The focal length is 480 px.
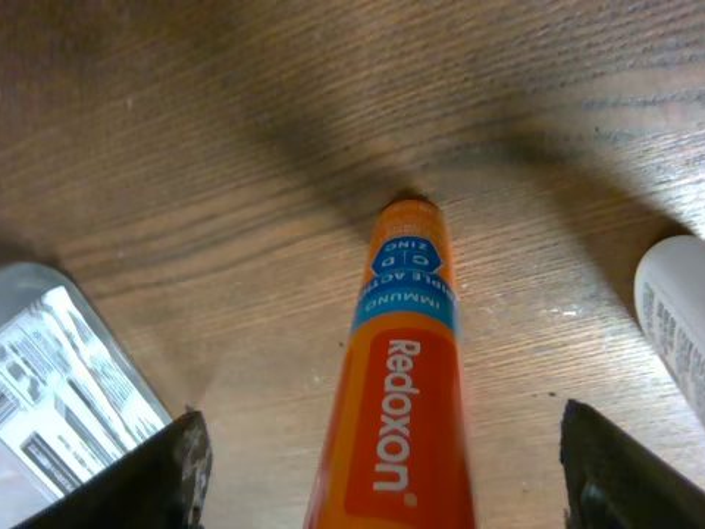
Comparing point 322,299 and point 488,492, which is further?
point 488,492

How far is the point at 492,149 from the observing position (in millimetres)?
154

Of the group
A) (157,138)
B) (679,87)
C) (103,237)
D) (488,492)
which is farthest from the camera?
(488,492)

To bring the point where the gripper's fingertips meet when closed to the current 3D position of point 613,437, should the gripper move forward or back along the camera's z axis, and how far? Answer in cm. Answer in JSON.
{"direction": "back", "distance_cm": 1.7}

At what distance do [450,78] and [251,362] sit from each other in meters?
0.142

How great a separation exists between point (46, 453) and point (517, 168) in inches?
7.30

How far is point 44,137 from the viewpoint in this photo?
174 mm

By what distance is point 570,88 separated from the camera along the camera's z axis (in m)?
0.143

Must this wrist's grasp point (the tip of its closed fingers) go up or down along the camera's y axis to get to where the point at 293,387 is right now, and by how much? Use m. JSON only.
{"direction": "down", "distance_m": 0.021}

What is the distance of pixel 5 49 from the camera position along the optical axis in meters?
0.161

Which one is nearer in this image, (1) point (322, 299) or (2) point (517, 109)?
(2) point (517, 109)

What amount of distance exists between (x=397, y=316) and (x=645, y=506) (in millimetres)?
57

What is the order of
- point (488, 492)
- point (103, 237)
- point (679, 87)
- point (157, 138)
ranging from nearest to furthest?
point (679, 87) → point (157, 138) → point (103, 237) → point (488, 492)

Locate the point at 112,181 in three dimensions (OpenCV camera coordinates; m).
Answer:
(-0.089, -0.031, 0.179)

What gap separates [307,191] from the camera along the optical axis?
170 mm

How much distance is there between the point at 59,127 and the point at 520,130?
0.159m

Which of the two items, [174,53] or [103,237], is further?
[103,237]

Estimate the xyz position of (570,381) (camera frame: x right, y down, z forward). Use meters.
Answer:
(0.090, 0.048, 0.194)

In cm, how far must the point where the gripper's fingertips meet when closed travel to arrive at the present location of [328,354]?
11.0

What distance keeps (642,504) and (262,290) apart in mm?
150

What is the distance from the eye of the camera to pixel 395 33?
142 millimetres

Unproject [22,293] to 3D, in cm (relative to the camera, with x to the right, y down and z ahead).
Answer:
(-12.3, 1.1, 18.0)

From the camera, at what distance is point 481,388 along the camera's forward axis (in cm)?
20.2

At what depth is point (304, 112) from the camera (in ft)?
0.515

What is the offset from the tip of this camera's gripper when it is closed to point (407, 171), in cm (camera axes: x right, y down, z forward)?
(1.6, -6.6, 6.7)

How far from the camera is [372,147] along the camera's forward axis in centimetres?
15.9
